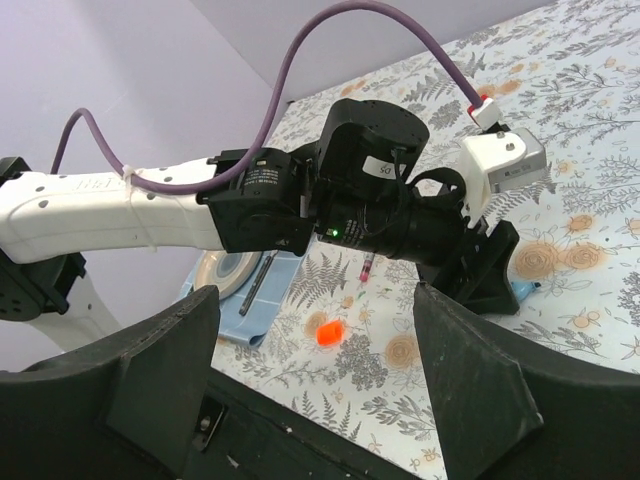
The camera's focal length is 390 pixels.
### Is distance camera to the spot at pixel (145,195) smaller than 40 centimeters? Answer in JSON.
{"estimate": true}

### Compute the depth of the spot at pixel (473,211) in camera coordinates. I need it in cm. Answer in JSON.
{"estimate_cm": 30.5}

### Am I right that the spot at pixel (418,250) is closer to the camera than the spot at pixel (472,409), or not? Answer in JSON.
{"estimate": false}

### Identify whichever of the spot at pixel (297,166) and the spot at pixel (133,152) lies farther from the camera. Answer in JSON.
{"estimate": "spot at pixel (133,152)"}

